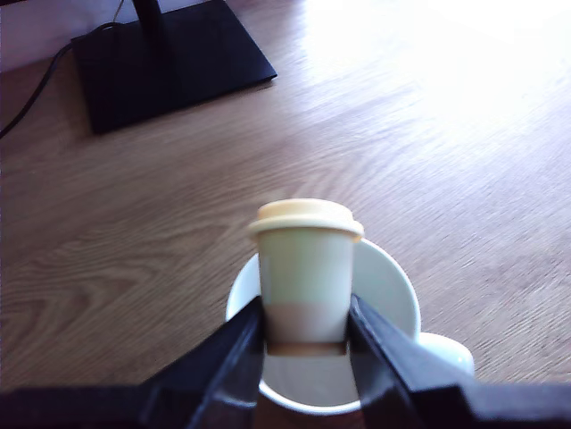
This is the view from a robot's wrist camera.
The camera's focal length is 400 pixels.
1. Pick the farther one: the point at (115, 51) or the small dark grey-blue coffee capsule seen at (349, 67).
No small dark grey-blue coffee capsule in view.
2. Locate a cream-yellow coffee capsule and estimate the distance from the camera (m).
(305, 269), 0.115 m
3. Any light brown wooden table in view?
Yes.
